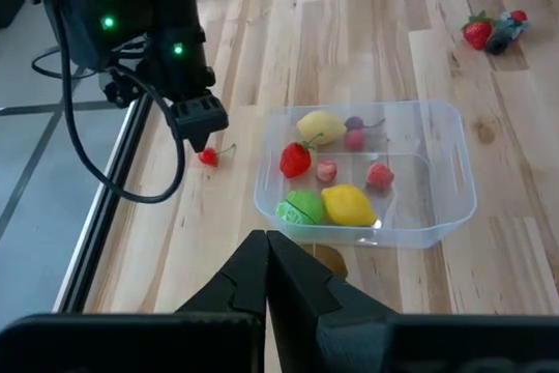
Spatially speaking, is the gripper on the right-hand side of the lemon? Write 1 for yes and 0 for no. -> 0
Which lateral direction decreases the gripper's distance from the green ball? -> right
